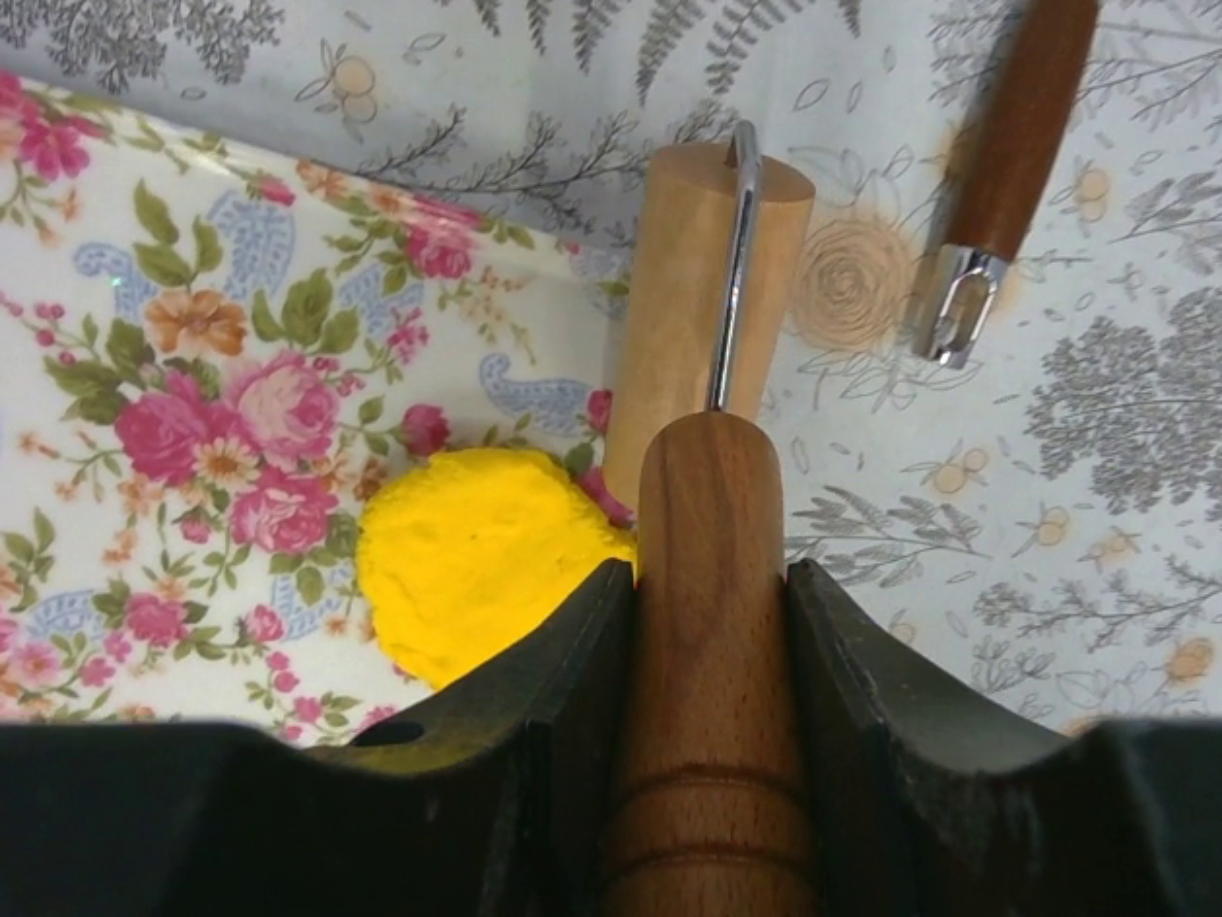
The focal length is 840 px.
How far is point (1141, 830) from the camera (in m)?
0.031
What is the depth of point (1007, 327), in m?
0.282
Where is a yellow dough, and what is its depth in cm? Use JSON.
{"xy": [486, 533], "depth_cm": 24.5}
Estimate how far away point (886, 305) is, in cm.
27.2
